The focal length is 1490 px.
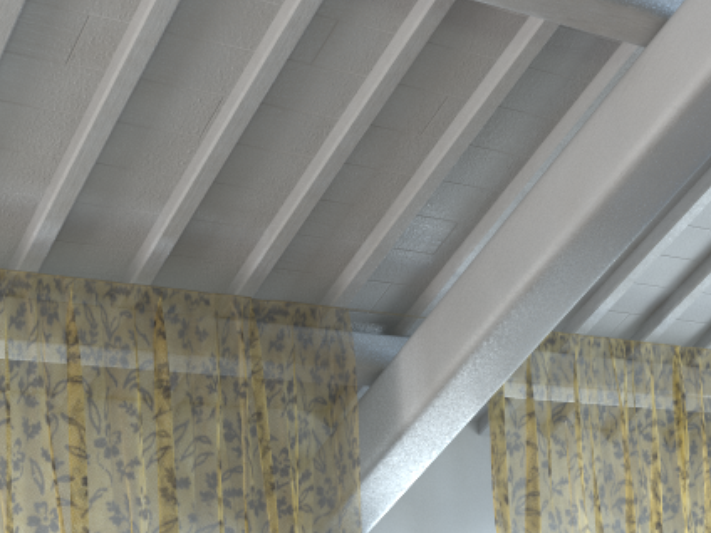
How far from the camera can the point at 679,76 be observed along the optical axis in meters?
4.83

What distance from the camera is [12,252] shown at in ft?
17.9

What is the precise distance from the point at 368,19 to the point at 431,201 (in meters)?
1.04

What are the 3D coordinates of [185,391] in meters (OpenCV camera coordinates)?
(-1.27, 0.94, 11.30)

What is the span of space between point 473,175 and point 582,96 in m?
0.53

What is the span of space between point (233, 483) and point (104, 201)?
20.0ft

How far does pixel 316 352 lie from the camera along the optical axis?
1155 centimetres

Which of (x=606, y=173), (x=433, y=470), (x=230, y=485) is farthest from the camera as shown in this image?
(x=230, y=485)

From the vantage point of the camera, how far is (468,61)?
527 centimetres

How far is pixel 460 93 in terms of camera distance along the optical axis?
5.39 metres

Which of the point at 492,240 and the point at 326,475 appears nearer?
the point at 492,240

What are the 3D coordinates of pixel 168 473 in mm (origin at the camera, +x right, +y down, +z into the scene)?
(-1907, 2127, 15410)

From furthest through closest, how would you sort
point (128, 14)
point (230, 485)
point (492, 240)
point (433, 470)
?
point (230, 485), point (433, 470), point (492, 240), point (128, 14)

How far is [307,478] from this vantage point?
1124cm

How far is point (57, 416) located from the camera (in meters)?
10.9

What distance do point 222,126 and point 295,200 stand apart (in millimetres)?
517

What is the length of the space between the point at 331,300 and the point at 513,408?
22.2 feet

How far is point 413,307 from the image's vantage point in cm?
636

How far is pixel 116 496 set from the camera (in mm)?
10697

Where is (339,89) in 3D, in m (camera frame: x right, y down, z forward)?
(-0.05, -0.60, 5.22)

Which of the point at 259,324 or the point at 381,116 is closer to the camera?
the point at 381,116

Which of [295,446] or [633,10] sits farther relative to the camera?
[295,446]

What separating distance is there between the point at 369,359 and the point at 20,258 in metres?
1.51
